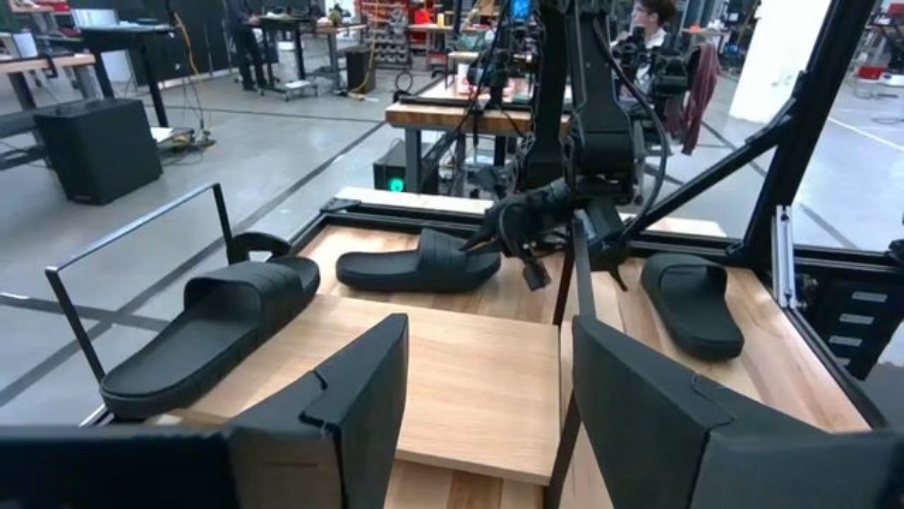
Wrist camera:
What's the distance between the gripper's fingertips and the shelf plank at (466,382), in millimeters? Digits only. 362
